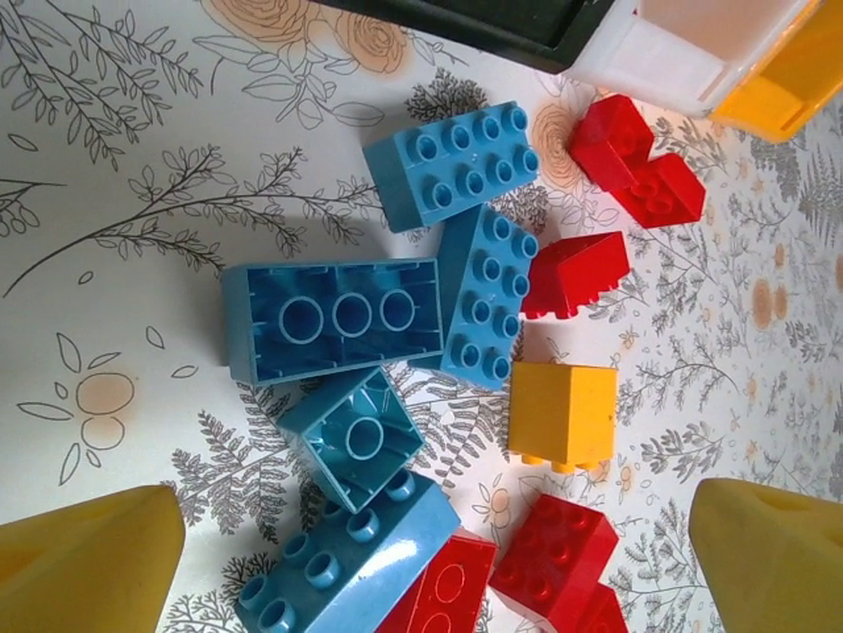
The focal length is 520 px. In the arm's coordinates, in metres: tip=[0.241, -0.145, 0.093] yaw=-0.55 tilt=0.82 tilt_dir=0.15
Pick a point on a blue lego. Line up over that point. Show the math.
Blue lego: at (299, 319)
Going straight down, the gripper lands at: (287, 448)
Gap right in the picture ~ 0.002 m
Gap up in the picture ~ 0.037 m
Picture right, in the arm's axes = (cos(yaw), sin(yaw)) = (cos(-0.55), sin(-0.55)) = (0.853, -0.523)
Picture up, in the arm's axes = (-sin(yaw), cos(yaw)) = (0.523, 0.853)
Move = gap right * picture right + gap up * picture up = 0.002 * (0.853, -0.523) + 0.037 * (0.523, 0.853) = (0.021, 0.031) m
New position = tip + move = (0.241, -0.145) + (0.021, 0.031) = (0.262, -0.114) m
Length of the move = sqrt(0.021**2 + 0.031**2) = 0.037 m
Already lined up (within 0.02 m)? 0.037 >= 0.02, so no
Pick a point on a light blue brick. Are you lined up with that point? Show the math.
Light blue brick: at (352, 429)
Going straight down, the gripper lands at: (287, 448)
Gap right in the picture ~ 0.020 m
Gap up in the picture ~ 0.003 m
Picture right, in the arm's axes = (cos(yaw), sin(yaw)) = (cos(-0.55), sin(-0.55)) = (0.853, -0.523)
Picture up, in the arm's axes = (-sin(yaw), cos(yaw)) = (0.523, 0.853)
Move = gap right * picture right + gap up * picture up = 0.020 * (0.853, -0.523) + 0.003 * (0.523, 0.853) = (0.019, -0.008) m
New position = tip + move = (0.241, -0.145) + (0.019, -0.008) = (0.260, -0.153) m
Length of the move = sqrt(0.019**2 + (-0.008)**2) = 0.021 m
Lined up (within 0.02 m)? 0.021 >= 0.02, so no
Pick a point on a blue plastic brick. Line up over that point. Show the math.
Blue plastic brick: at (435, 170)
Going straight down, the gripper lands at: (287, 448)
Gap right in the picture ~ 0.050 m
Gap up in the picture ~ 0.087 m
Picture right, in the arm's axes = (cos(yaw), sin(yaw)) = (cos(-0.55), sin(-0.55)) = (0.853, -0.523)
Picture up, in the arm's axes = (-sin(yaw), cos(yaw)) = (0.523, 0.853)
Move = gap right * picture right + gap up * picture up = 0.050 * (0.853, -0.523) + 0.087 * (0.523, 0.853) = (0.088, 0.048) m
New position = tip + move = (0.241, -0.145) + (0.088, 0.048) = (0.329, -0.097) m
Length of the move = sqrt(0.088**2 + 0.048**2) = 0.100 m
Already lined up (within 0.02 m)? 0.100 >= 0.02, so no
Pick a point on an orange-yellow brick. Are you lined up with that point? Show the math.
Orange-yellow brick: at (560, 402)
Going straight down, the gripper lands at: (287, 448)
Gap right in the picture ~ 0.108 m
Gap up in the picture ~ 0.004 m
Picture right, in the arm's axes = (cos(yaw), sin(yaw)) = (cos(-0.55), sin(-0.55)) = (0.853, -0.523)
Picture up, in the arm's axes = (-sin(yaw), cos(yaw)) = (0.523, 0.853)
Move = gap right * picture right + gap up * picture up = 0.108 * (0.853, -0.523) + 0.004 * (0.523, 0.853) = (0.094, -0.053) m
New position = tip + move = (0.241, -0.145) + (0.094, -0.053) = (0.335, -0.198) m
Length of the move = sqrt(0.094**2 + (-0.053)**2) = 0.108 m
Lined up (within 0.02 m)? 0.108 >= 0.02, so no
